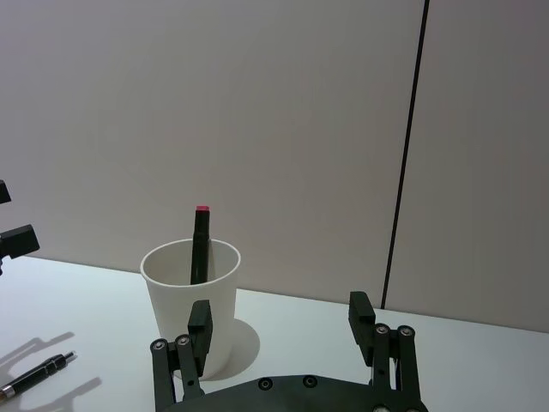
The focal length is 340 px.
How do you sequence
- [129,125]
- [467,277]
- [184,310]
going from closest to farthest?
[184,310]
[467,277]
[129,125]

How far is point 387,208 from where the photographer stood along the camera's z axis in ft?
1.199

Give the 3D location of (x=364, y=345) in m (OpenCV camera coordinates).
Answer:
(0.038, 0.058, 0.140)

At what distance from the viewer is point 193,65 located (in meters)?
0.371

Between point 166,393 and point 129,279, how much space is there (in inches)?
15.61

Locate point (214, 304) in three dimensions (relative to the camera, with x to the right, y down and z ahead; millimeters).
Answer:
(-47, 79, 274)

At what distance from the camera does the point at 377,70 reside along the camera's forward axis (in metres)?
0.325

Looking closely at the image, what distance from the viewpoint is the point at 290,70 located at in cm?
34.7

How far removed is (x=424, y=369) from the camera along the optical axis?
1.057 feet

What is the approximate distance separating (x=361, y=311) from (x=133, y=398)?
0.252 metres

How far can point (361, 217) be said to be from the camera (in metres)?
0.377

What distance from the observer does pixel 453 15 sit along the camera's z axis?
0.964 ft

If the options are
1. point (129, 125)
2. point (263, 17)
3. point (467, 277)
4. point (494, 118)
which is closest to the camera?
point (494, 118)

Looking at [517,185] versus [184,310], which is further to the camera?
[517,185]

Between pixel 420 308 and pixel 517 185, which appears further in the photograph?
pixel 420 308

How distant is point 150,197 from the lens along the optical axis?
444 millimetres

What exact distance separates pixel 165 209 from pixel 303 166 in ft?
0.632

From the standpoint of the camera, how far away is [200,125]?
0.393 meters

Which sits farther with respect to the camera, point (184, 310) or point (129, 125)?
point (129, 125)

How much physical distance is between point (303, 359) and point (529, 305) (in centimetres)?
25.1

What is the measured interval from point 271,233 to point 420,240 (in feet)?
0.556

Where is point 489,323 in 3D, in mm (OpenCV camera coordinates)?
(245, 132, 378)

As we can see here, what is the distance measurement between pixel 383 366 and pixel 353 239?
0.270 m
